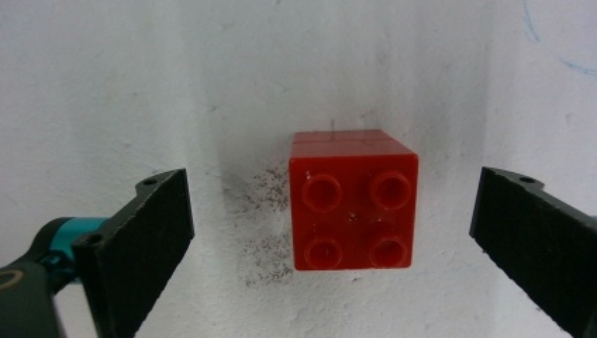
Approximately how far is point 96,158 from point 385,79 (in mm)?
111

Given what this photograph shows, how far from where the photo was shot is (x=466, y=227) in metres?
0.120

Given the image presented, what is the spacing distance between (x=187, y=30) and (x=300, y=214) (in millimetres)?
75

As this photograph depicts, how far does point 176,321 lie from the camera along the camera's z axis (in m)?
0.137

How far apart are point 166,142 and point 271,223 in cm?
5.0

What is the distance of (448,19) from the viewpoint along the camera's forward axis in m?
0.100

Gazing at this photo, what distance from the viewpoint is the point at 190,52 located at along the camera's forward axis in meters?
0.105

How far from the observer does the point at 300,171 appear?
0.242 feet

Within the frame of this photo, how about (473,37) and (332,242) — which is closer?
(332,242)

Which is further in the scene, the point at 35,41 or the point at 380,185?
the point at 35,41

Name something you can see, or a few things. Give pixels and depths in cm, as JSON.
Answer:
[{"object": "red four-stud brick", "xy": [351, 210], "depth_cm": 7.5}]

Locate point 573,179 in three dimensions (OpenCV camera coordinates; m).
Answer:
(0.103, 0.004, 0.114)

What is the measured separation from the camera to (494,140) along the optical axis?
0.110 m

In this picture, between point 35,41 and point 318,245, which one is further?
point 35,41

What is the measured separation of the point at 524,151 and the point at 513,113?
1.5cm

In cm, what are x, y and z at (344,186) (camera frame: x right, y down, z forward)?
(1.1, 0.4, 7.4)

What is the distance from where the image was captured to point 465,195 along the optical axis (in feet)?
0.381

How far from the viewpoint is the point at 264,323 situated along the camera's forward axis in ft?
0.444
